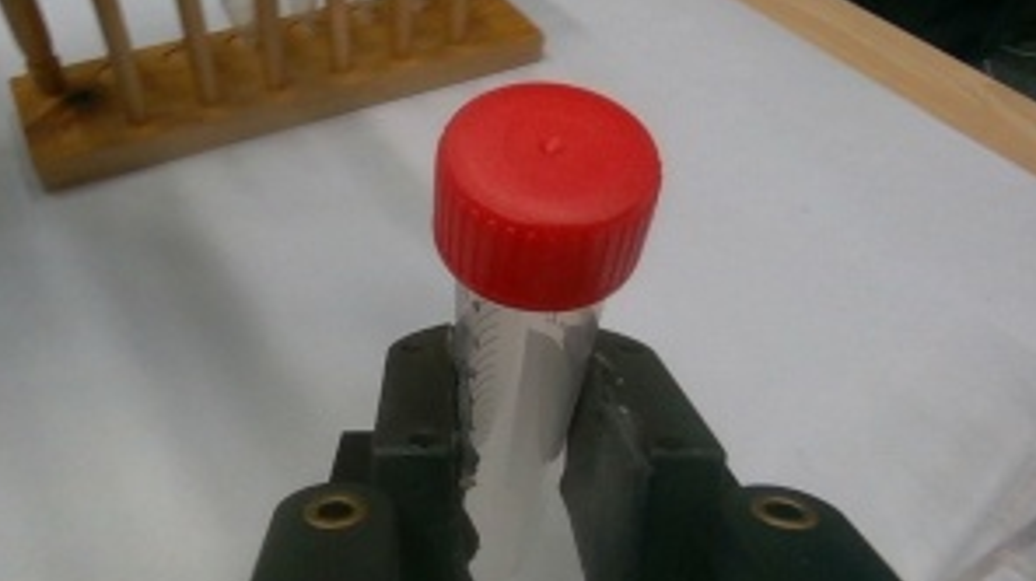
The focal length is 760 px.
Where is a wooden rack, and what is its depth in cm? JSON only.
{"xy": [127, 110], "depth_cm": 31.4}
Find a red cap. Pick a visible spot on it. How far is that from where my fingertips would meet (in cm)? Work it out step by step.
Where the fingertips would meet: at (500, 396), depth: about 11.2 cm
Red cap: at (547, 152), depth: about 5.7 cm
Ahead = object depth - fingertip depth = 5.7 - 11.2 = -5.5 cm
Right of the fingertips: about -0.1 cm
Down from the fingertips: about -2.2 cm
Total distance = sqrt(ahead^2 + right^2 + down^2) = sqrt((-5.5)^2 + (-0.1)^2 + (-2.2)^2) = 5.9 cm
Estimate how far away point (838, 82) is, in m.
0.380
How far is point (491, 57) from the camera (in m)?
0.367
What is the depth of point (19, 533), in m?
0.217
